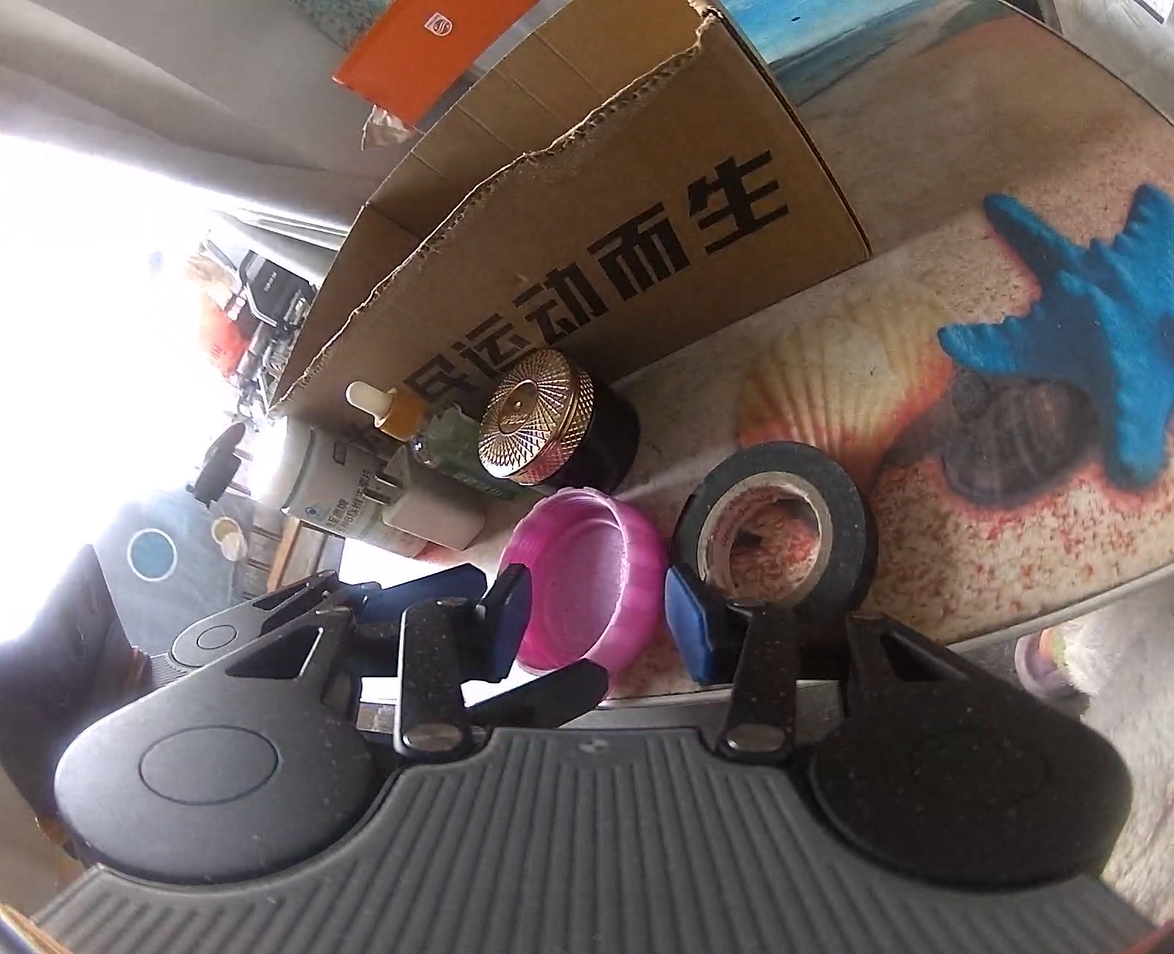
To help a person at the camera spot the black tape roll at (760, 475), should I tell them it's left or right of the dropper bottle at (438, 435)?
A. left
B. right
B.
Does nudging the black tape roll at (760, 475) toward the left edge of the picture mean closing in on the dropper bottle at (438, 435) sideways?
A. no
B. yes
B.
